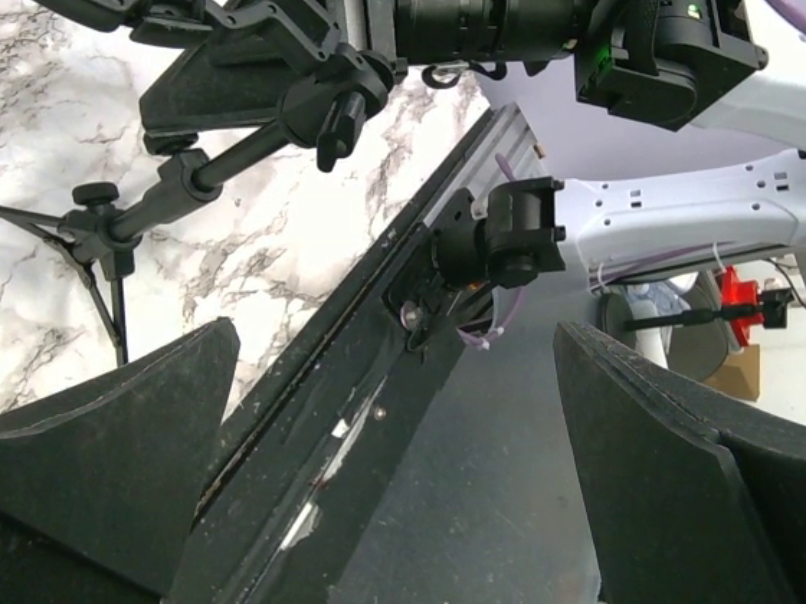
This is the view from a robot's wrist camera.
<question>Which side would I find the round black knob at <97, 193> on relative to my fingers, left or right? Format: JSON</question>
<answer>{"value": "left"}</answer>
